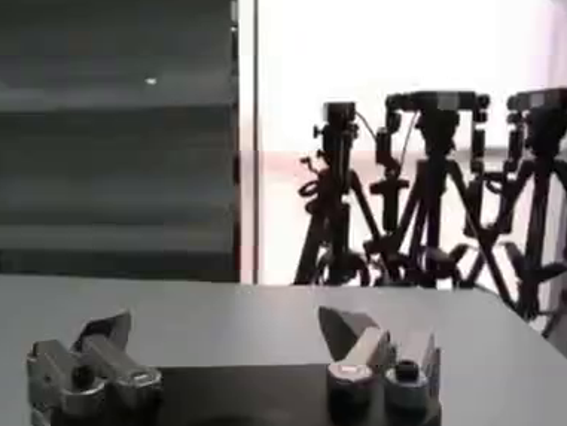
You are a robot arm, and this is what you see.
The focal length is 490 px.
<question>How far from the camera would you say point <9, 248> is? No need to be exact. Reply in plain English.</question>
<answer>Along the camera's viewing axis, point <9, 248> is 1.2 meters out.</answer>
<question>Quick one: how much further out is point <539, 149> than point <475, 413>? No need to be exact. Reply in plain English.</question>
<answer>The additional distance from the camera to point <539, 149>, beyond point <475, 413>, is 1.0 meters.</answer>
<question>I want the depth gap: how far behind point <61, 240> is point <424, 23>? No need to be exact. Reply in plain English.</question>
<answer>The distance from the camera to point <424, 23> exceeds that to point <61, 240> by 0.4 meters.</answer>
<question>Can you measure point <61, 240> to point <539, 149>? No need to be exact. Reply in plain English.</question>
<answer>In the real scene, point <61, 240> and point <539, 149> are separated by 1.3 meters, point to point.</answer>
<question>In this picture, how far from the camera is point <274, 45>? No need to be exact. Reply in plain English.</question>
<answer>From the viewpoint of this photo, point <274, 45> is 1.6 meters away.</answer>
